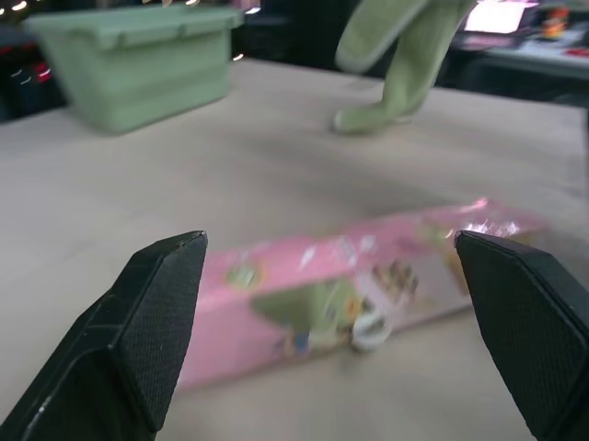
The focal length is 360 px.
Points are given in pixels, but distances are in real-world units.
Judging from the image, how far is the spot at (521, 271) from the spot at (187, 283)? 0.073 meters
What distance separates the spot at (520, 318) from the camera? 0.073 meters
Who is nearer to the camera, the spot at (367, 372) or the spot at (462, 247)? The spot at (462, 247)
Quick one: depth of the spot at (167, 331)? 0.074 meters
